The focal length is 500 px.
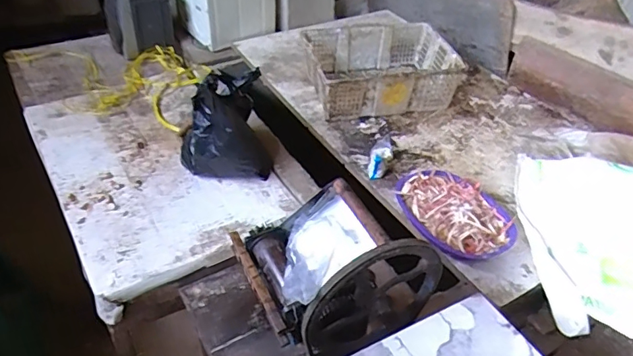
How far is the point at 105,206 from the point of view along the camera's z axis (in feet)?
4.038

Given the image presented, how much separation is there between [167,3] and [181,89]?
14.87 inches

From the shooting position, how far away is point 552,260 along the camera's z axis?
1.077 m

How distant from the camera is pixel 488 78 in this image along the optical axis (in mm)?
1809

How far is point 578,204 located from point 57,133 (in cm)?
139.3

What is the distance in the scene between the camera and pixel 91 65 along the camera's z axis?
1747 mm

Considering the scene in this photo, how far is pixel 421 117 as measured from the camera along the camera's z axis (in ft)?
5.263

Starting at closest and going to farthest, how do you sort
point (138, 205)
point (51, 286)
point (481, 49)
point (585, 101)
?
1. point (138, 205)
2. point (51, 286)
3. point (585, 101)
4. point (481, 49)

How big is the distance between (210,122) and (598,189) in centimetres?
93.2

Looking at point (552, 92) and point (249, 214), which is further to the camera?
point (552, 92)

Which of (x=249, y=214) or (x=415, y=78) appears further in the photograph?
(x=415, y=78)

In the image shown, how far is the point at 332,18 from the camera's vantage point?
2199 mm

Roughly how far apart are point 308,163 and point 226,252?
0.499m

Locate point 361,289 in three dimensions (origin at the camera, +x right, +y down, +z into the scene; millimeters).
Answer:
(72, 180, 800)

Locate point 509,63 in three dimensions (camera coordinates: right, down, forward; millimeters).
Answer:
(722, -428, 1857)

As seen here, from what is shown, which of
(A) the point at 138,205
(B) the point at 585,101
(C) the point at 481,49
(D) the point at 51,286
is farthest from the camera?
(C) the point at 481,49

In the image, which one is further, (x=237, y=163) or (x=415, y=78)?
(x=415, y=78)

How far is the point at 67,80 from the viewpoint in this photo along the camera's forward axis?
1646mm

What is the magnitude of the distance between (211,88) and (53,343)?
0.921m

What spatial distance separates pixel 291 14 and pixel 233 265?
1271 millimetres

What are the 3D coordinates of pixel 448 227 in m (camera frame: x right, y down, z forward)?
(0.299, 0.113, 1.123)

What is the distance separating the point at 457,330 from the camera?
2.517 ft

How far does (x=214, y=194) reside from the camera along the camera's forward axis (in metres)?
1.306
